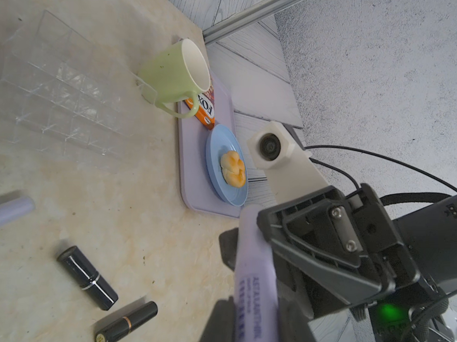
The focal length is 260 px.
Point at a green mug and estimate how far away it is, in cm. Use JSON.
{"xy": [173, 75], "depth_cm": 41.2}
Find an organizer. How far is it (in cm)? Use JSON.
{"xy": [56, 102], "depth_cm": 30.1}
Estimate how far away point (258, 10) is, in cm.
75.9
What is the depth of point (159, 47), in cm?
54.1
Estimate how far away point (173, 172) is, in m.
0.483
